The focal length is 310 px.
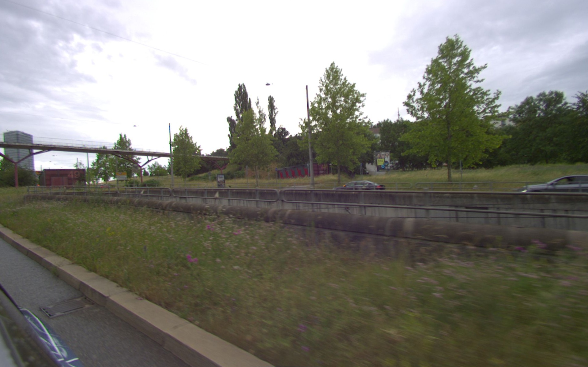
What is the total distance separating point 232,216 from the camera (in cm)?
718

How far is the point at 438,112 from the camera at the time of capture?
87.9ft

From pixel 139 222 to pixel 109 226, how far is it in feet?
2.63

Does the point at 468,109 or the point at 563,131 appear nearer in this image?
the point at 468,109

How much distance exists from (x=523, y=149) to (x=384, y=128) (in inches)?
929

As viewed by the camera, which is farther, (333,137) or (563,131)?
(563,131)

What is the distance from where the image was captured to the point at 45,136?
51717mm

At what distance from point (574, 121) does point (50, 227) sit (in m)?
61.5

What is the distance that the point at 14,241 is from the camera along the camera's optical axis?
7604mm

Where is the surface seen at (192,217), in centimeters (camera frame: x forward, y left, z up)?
(843, 269, -93)

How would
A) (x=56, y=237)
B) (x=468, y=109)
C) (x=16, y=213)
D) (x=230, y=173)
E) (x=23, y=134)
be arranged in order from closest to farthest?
(x=56, y=237) → (x=16, y=213) → (x=468, y=109) → (x=23, y=134) → (x=230, y=173)

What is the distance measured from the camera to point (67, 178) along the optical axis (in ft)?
128

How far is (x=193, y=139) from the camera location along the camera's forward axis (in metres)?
59.7

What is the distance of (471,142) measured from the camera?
2599 cm

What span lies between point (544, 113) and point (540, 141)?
13.7 feet

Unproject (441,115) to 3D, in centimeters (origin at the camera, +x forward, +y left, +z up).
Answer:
(2722, -1354, 583)

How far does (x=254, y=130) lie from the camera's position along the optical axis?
147ft

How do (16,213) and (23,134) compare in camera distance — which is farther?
(23,134)

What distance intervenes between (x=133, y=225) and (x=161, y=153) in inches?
2454

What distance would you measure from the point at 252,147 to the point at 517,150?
44582mm

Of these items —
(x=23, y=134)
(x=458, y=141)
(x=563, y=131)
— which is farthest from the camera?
(x=23, y=134)

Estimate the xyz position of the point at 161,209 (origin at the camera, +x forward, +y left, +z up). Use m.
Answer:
(9.57, 4.01, -0.82)

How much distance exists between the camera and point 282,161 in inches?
2869
